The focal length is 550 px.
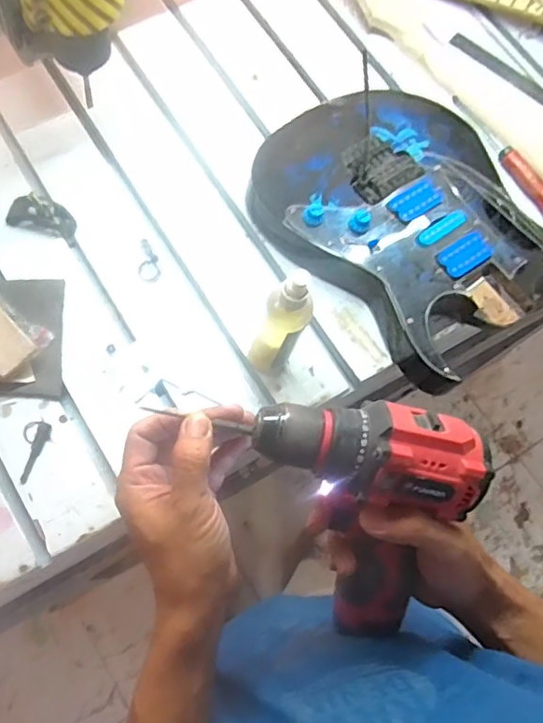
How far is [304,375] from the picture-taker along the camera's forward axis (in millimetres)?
676

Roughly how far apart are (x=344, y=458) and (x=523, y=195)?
24.91 inches

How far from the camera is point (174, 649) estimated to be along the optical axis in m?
0.308

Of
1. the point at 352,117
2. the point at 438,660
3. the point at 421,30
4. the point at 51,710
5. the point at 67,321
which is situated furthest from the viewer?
the point at 51,710

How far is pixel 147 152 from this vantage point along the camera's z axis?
0.775 meters

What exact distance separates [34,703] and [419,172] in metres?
1.277

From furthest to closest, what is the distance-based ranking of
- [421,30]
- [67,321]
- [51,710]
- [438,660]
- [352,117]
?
[51,710] → [421,30] → [352,117] → [67,321] → [438,660]

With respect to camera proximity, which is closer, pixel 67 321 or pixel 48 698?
pixel 67 321

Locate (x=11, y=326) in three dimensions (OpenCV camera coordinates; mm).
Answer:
(-287, -38, 582)

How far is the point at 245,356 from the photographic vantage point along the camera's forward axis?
2.250ft

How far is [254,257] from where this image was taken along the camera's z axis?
736 mm

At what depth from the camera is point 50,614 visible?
116.0 centimetres

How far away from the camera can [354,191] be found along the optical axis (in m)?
0.732

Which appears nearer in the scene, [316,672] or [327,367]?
[316,672]

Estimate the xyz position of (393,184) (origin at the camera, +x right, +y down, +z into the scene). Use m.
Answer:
(0.140, -0.208, 0.737)

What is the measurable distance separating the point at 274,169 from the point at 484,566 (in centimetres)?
52.3

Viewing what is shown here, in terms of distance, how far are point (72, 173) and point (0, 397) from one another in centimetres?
32.6

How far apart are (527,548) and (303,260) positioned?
112.7cm

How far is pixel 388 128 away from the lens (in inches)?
30.68

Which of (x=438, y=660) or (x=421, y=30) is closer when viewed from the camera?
(x=438, y=660)

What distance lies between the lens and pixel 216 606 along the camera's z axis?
320mm

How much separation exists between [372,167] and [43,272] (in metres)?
0.426

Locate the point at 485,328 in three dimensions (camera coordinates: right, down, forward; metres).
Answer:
(0.254, -0.033, 0.732)
